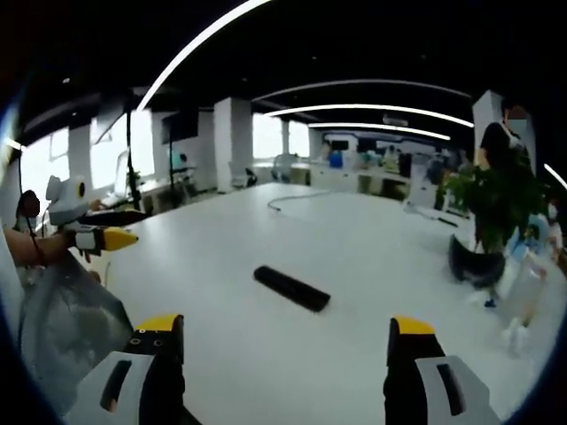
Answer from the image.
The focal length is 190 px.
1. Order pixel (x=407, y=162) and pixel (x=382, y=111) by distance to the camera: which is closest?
Pixel (x=407, y=162)
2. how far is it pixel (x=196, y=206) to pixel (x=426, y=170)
3.32 meters
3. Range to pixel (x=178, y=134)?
1.54 meters
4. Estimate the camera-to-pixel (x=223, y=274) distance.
0.36 meters
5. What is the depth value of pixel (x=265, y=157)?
5.02 meters
